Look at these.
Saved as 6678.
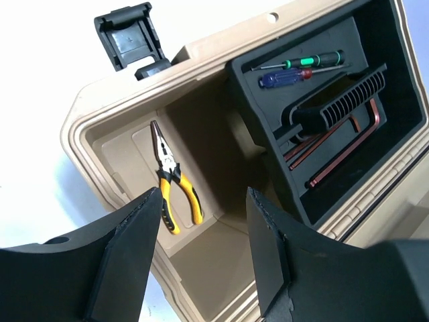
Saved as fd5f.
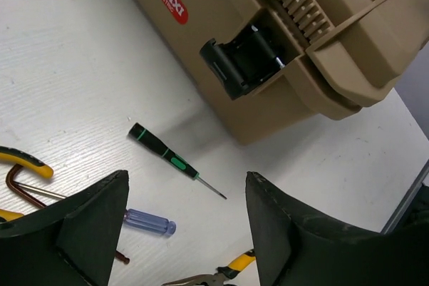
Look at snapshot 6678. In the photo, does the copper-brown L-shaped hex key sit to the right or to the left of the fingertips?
right

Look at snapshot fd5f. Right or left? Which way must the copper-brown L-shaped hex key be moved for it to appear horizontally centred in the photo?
right

